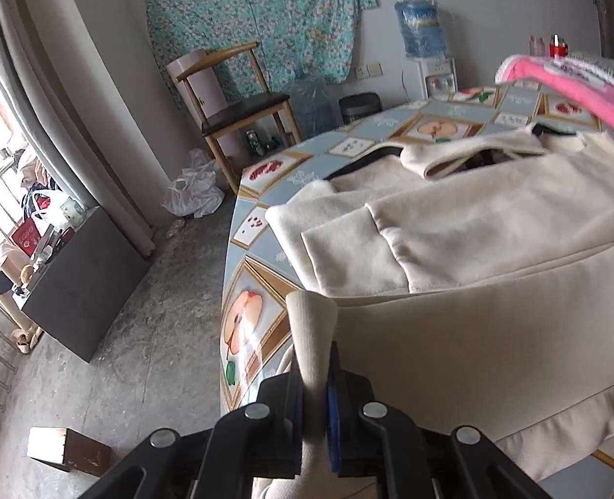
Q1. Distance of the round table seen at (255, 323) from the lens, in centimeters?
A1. Approximately 27.1cm

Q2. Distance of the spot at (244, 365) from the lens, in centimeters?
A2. Approximately 24.6cm

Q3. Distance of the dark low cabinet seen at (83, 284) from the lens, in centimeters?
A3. Approximately 100.2cm

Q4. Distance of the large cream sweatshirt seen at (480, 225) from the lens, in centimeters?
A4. Approximately 24.7cm

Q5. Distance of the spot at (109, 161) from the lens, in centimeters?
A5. Approximately 133.9cm

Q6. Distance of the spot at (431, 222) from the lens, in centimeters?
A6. Approximately 26.9cm

